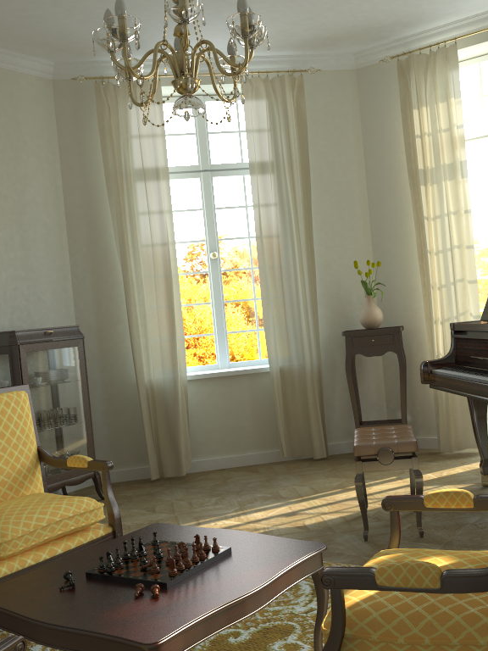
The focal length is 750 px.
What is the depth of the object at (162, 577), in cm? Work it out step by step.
Edge pixels: (87, 578), (231, 553)
Physical size ≈ 51.5 cm
Apparent size = √((231 − 87)² + (578 − 553)²) = 146 px
Distance from the camera = focal length × physical size ÷ apparent size = 750 × 51.5 ÷ 146 = 264.6 cm
